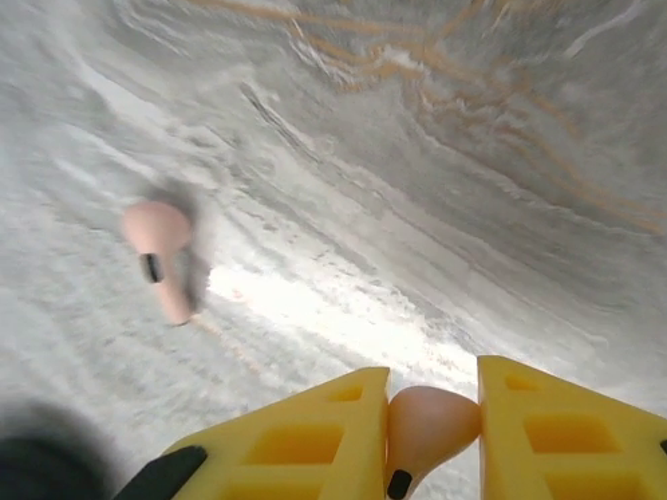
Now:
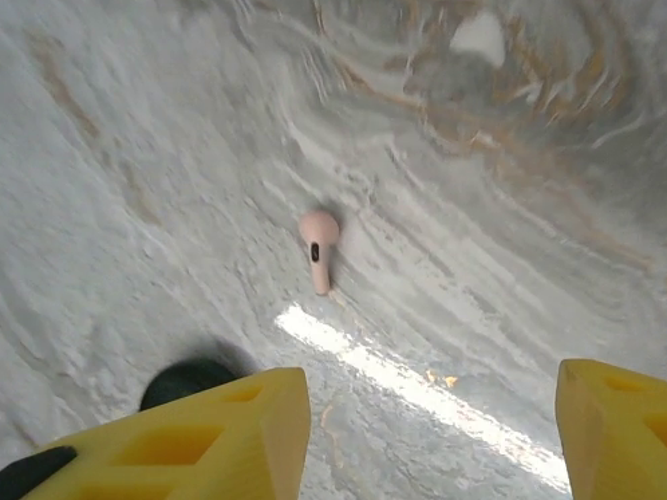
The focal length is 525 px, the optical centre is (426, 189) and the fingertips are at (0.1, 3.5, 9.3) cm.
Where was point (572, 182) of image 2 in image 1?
[539, 113]
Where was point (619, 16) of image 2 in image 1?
out of view
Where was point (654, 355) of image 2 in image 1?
out of view
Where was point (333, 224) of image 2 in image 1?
[179, 218]
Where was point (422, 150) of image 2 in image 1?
[301, 86]
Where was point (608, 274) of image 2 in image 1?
[602, 243]
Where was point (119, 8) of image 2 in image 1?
out of view
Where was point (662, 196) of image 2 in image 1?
out of view
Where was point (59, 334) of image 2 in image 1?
out of view
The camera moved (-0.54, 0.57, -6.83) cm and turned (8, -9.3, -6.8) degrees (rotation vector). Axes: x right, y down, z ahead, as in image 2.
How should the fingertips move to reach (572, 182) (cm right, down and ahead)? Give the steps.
In image 1: (539, 113)
Lens distortion: small
Corrected for the turn = (539, 113) rotated by (-8, 9.3, 6.8) degrees = (635, 205)
Shift in x = 635 - 572 = 63 px
Pixels from centre = 635 - 426 = 209 px
Depth = (focal length × move right - pixels from centre × move ahead) / shift = (525 × (-0.54) - 209 × (-6.83)) / 63 = (-283.5 - (-1427.47)) / 63 = 1143.97 / 63 = 18.2 cm
Right of the camera = (x - centre x) × depth / focal length = (572 - 426) × 18.2 / 525 = 5.1 cm
Down from the camera = (y - centre y) × depth / focal length = (182 - 189) × 18.2 / 525 = -0.2 cm
From the fingertips = (right, down, depth) - fingertips = (5.1, -0.2, 18.2) - (0.1, 3.5, 9.3) = (5.0, -3.7, 8.9) cm
Between the fingers? no
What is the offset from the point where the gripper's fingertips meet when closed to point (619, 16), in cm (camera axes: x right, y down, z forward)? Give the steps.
In image 1: out of view, so can't triangulate
Depth ≈ 17.7 cm
Right of the camera = (x - centre x) × depth / focal length = (619 - 426) × 17.7 / 525 = 6.5 cm
Down from the camera = (y - centre y) × depth / focal length = (16 - 189) × 17.7 / 525 = -5.8 cm
From the fingertips = (right, down, depth) - fingertips = (6.5, -5.8, 17.7) - (0.1, 3.5, 9.3) = (6.4, -9.3, 8.4) cm
Between the fingers? no
